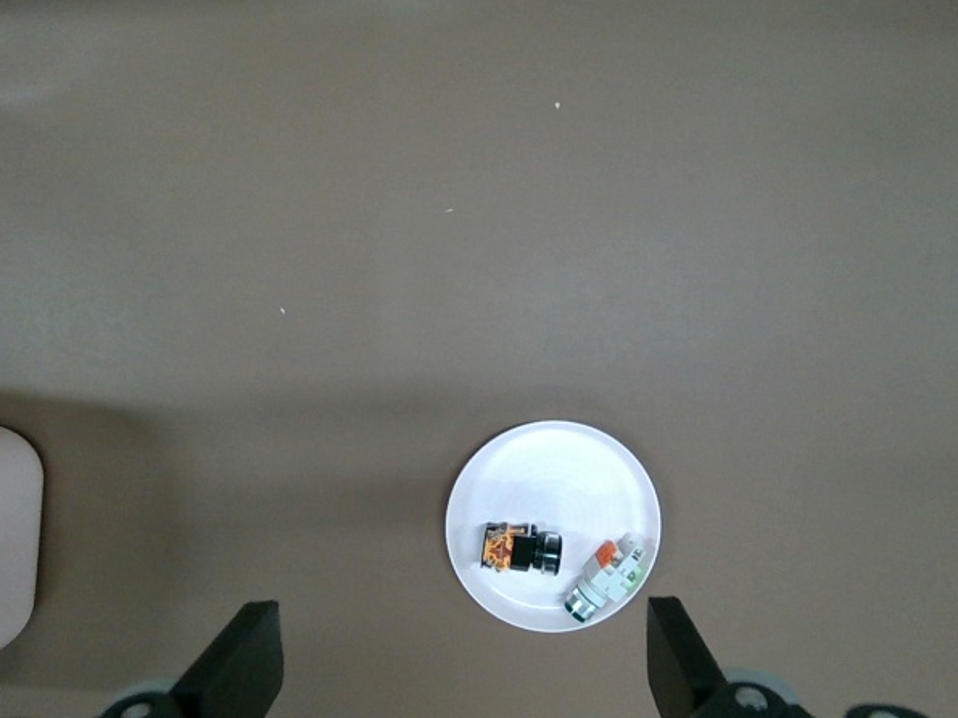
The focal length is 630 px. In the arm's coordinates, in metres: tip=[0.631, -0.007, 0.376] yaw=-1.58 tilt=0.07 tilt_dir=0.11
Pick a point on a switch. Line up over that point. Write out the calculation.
Switch: at (520, 551)
Spot straight below the gripper: (492, 433)
Gap right in the image: about 0.024 m
Gap up in the image: about -0.096 m
Image right, in the arm's axes = (cos(yaw), sin(yaw)) = (cos(-1.58), sin(-1.58)) = (-0.009, -1.000)
Image up, in the arm's axes = (-sin(yaw), cos(yaw)) = (1.000, -0.009)
Move = gap right * image right + gap up * image up = 0.024 * (-0.009, -1.000) + (-0.096) * (1.000, -0.009) = (-0.096, -0.023) m
Goal = tip + move = (0.631, -0.007) + (-0.096, -0.023) = (0.535, -0.030) m
Length of the move = sqrt((-0.096)^2 + (-0.023)^2) = 0.099 m
Lined up to begin with (within 0.02 m)? 0.099 >= 0.02, so no
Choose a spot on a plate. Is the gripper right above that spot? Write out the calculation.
Plate: at (549, 462)
Spot straight below the gripper: (492, 433)
Gap right in the image: about 0.050 m
Gap up in the image: about -0.026 m
Image right, in the arm's axes = (cos(yaw), sin(yaw)) = (cos(-1.58), sin(-1.58)) = (-0.009, -1.000)
Image up, in the arm's axes = (-sin(yaw), cos(yaw)) = (1.000, -0.009)
Move = gap right * image right + gap up * image up = 0.050 * (-0.009, -1.000) + (-0.026) * (1.000, -0.009) = (-0.026, -0.050) m
Goal = tip + move = (0.631, -0.007) + (-0.026, -0.050) = (0.605, -0.057) m
Length of the move = sqrt((-0.026)^2 + (-0.050)^2) = 0.056 m
Lined up (within 0.02 m)? 0.056 >= 0.02, so no
